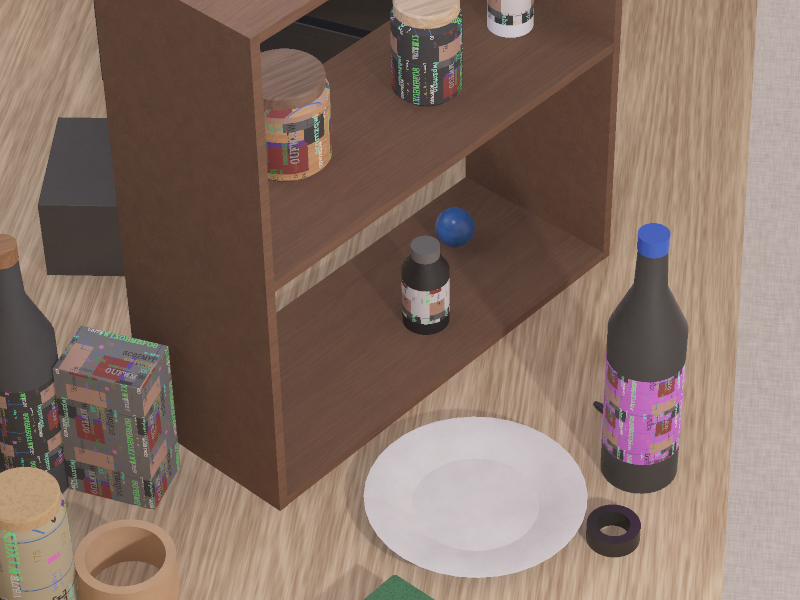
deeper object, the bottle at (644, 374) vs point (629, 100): point (629, 100)
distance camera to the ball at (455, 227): 2.78m
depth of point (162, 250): 2.44m
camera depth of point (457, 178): 2.92m
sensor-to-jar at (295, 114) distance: 2.40m
